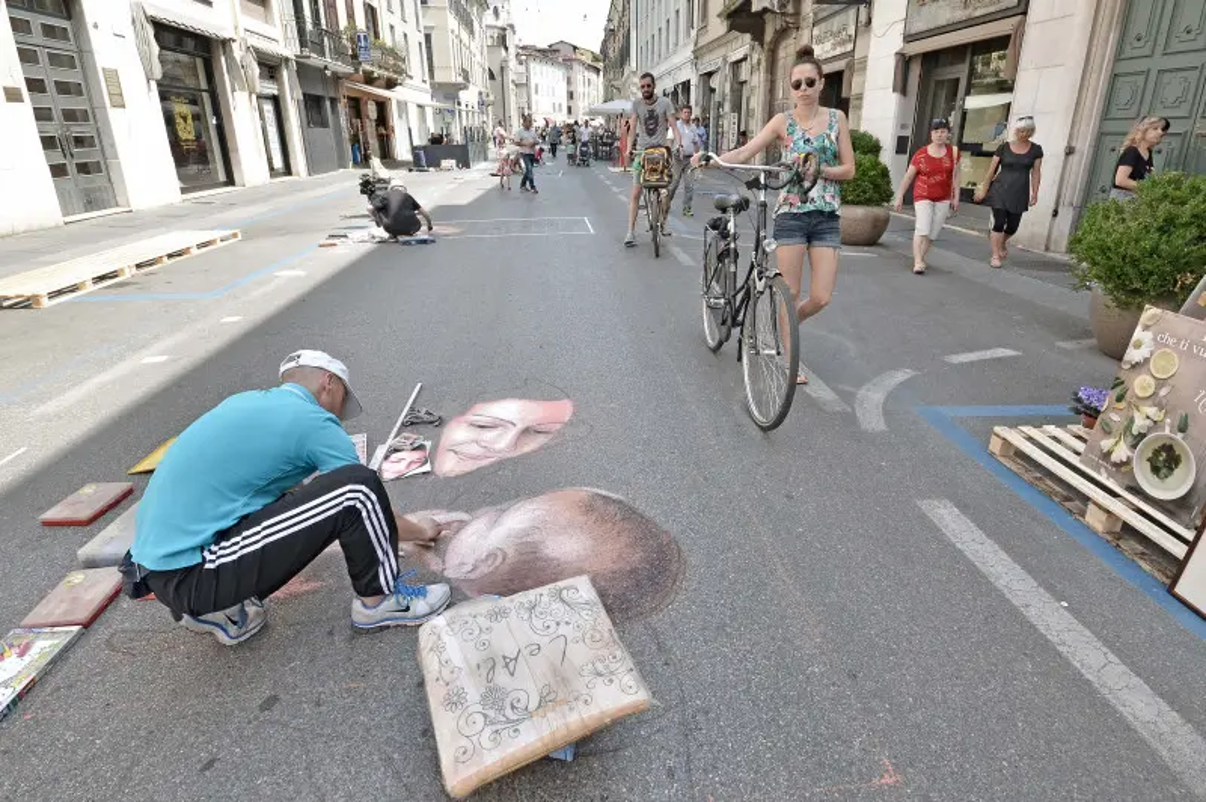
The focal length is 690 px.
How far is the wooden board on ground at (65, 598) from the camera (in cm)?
262.1
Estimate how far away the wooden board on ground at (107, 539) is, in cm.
290.0
